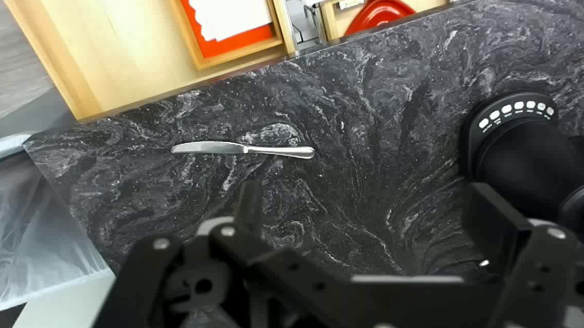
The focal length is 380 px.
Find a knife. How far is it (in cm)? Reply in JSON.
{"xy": [242, 148], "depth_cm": 60.9}
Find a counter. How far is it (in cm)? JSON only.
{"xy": [363, 112], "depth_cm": 61.4}
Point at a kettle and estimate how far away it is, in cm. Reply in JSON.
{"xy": [521, 160], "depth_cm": 58.5}
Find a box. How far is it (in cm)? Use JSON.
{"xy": [240, 52], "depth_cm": 65.0}
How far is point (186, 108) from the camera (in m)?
0.566
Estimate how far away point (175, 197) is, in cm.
63.3
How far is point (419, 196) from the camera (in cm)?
71.0
